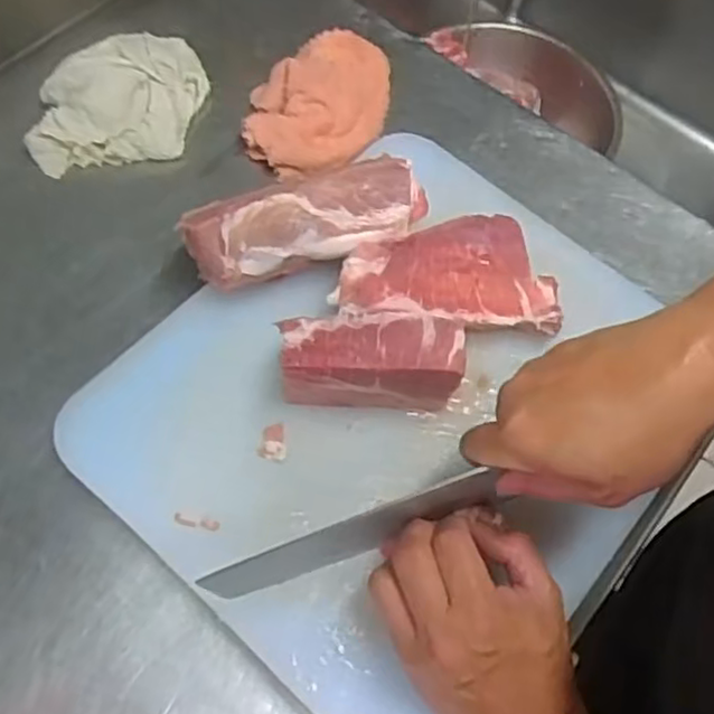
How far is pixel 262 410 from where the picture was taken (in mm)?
513

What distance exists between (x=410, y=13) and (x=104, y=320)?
0.939 m

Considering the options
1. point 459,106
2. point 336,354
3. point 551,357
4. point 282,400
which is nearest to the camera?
point 551,357

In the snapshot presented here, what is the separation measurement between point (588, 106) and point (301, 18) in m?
0.511

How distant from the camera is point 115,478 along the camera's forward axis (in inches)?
19.00

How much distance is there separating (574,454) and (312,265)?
255mm

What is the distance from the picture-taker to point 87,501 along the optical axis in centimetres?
49.7

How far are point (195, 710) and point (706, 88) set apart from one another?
1129 millimetres

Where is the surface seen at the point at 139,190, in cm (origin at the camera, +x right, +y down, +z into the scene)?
(-18.6, -14.2, 62.5)

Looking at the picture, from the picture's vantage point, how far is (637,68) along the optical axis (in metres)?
1.184

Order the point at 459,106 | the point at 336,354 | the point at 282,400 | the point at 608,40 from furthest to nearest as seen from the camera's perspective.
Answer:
the point at 608,40 > the point at 459,106 > the point at 282,400 > the point at 336,354

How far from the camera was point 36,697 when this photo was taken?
0.449m

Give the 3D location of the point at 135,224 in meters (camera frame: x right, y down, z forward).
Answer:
(-0.183, -0.110, 0.606)

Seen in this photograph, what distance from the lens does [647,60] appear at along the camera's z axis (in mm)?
1161

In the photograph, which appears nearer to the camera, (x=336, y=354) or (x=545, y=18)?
(x=336, y=354)

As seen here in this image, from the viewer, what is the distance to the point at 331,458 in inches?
20.03

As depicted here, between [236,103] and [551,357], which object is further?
[236,103]

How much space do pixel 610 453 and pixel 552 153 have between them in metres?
0.405

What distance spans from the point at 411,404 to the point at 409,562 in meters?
0.145

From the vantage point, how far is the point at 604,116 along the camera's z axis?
1.072 meters

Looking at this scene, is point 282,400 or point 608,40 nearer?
point 282,400

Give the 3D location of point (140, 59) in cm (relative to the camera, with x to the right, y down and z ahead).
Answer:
(-18.9, -25.9, 63.8)

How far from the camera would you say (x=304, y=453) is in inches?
19.91
